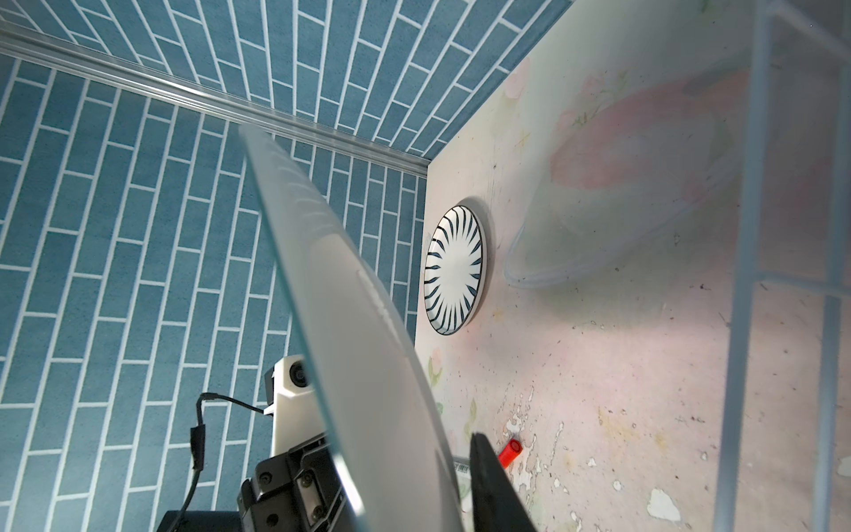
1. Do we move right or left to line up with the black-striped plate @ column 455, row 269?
right
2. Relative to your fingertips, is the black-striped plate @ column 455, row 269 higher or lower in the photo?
Higher.
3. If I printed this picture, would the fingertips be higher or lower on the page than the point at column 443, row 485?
Higher.
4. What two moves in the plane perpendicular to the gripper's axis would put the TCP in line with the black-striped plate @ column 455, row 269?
Right by 45 millimeters, down by 134 millimeters.
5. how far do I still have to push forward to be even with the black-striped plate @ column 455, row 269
About 409 millimeters.
